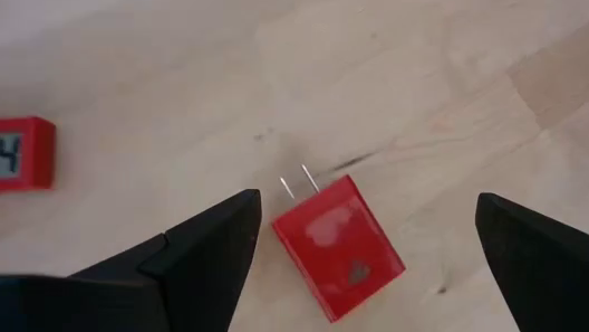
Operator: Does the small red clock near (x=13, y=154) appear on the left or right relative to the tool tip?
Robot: left
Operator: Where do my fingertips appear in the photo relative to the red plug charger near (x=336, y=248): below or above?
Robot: above
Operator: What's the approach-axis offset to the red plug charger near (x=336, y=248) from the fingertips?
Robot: 48 mm
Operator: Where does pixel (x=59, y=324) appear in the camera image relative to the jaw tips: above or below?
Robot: below
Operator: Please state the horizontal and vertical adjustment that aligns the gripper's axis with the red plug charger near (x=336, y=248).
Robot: left: 9 mm, then down: 50 mm
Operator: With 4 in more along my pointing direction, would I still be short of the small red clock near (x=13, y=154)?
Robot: no
